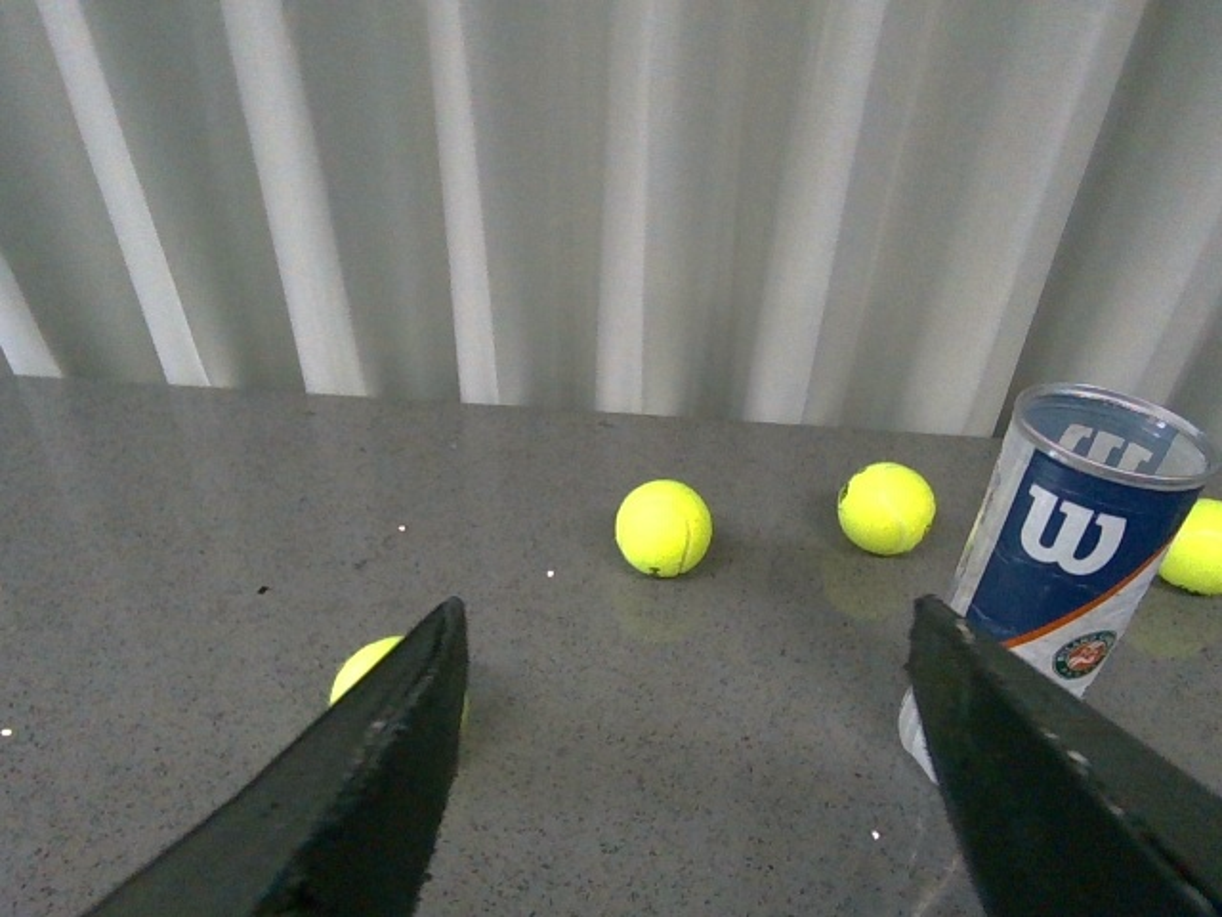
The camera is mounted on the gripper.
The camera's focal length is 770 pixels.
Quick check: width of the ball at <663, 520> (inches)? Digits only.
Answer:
2.6
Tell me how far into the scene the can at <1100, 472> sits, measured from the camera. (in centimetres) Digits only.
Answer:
28.0
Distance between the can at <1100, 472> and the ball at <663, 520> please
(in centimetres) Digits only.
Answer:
27.2
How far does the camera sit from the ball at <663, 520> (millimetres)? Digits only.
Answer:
507
